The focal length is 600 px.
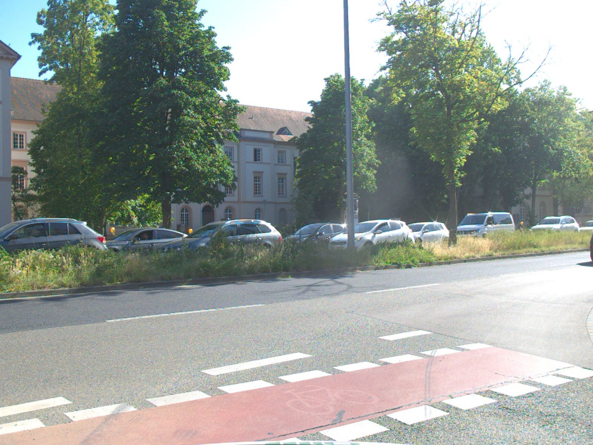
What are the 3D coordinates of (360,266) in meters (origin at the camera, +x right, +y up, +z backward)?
(2.00, -1.30, -18.85)

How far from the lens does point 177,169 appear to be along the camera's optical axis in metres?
42.3

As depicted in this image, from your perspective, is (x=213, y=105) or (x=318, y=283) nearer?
(x=318, y=283)

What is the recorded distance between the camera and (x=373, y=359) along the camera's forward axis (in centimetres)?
685

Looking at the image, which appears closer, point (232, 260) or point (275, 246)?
point (232, 260)

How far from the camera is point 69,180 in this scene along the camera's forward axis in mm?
40684

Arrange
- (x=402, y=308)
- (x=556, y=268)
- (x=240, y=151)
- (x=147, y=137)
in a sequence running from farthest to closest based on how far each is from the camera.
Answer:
1. (x=240, y=151)
2. (x=147, y=137)
3. (x=556, y=268)
4. (x=402, y=308)

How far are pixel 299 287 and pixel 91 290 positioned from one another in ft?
15.3

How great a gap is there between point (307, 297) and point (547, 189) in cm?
7170

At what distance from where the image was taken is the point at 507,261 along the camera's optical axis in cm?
2269

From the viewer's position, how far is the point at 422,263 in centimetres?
2076

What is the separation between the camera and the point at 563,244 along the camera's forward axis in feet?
95.6

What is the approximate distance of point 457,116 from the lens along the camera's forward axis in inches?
929

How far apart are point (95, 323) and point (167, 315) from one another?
123cm

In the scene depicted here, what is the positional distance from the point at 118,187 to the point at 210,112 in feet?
28.0

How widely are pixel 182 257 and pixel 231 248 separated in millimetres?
1389

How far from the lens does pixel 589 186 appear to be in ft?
228

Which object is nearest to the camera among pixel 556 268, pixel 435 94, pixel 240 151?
pixel 556 268

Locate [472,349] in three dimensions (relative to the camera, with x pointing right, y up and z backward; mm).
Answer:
(2207, -1511, -7571)

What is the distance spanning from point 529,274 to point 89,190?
108ft

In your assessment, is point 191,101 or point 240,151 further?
point 240,151

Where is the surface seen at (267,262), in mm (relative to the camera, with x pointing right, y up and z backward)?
(-825, -1071, -16724)

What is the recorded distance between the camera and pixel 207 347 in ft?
24.4
